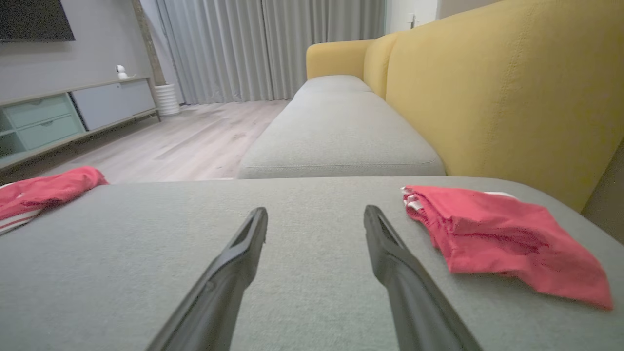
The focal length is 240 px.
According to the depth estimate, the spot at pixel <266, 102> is 349.4 cm from the camera.
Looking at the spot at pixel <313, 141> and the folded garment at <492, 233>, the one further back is the spot at pixel <313, 141>.
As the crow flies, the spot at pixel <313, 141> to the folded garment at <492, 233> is 52.0 cm.
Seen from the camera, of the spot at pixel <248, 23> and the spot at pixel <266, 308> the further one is the spot at pixel <248, 23>.
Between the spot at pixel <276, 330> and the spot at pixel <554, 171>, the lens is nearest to the spot at pixel <276, 330>.
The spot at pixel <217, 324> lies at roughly 6.0 cm from the camera.
